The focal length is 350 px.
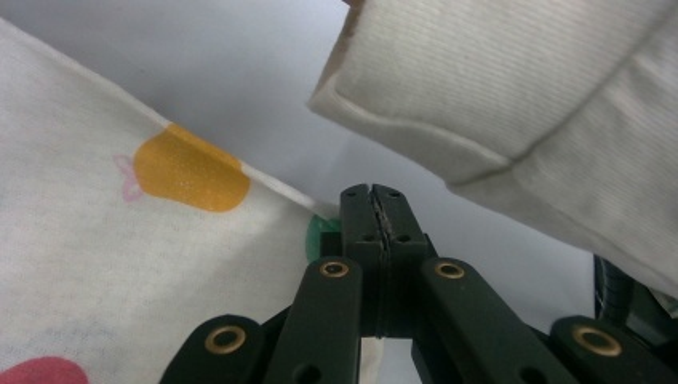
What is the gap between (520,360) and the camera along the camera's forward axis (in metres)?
0.049

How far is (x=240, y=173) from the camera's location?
0.424ft

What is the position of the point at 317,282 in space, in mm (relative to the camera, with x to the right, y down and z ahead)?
(-4, 18, 69)

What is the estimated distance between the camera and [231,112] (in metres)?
0.148

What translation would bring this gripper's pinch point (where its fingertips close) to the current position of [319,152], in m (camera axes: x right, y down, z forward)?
(-0.019, -0.026, 0.046)

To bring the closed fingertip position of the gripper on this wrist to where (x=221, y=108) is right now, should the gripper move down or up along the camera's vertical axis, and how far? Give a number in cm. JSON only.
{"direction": "up", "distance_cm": 4.3}

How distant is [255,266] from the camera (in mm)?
113

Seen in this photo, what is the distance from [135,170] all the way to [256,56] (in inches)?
3.25

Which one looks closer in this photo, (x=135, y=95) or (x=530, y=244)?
(x=135, y=95)

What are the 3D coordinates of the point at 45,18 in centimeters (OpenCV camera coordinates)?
(-11.0, -6.5, 12.9)

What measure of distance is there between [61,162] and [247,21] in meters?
0.118

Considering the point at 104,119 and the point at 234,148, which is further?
the point at 234,148

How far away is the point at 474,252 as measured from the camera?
0.575 feet

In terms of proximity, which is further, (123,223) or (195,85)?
(195,85)

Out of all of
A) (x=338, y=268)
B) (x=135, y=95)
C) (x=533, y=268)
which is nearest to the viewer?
(x=338, y=268)

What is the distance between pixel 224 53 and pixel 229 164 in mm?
59

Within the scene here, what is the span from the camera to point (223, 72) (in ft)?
0.509

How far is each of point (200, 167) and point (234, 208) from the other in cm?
2.7

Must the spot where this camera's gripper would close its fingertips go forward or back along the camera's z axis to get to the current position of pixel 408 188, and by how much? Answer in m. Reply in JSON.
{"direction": "forward", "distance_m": 0.061}

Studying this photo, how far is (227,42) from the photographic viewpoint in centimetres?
16.4

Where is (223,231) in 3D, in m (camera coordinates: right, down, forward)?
(-0.038, 0.013, 0.113)

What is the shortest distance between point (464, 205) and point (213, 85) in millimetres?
139

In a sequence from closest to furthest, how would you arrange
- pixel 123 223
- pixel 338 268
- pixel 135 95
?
pixel 338 268
pixel 123 223
pixel 135 95

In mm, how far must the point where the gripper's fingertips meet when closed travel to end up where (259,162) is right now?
55

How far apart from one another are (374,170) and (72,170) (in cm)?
11.8

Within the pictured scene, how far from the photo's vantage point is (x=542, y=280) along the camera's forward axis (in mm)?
189

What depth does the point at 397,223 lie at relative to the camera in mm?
91
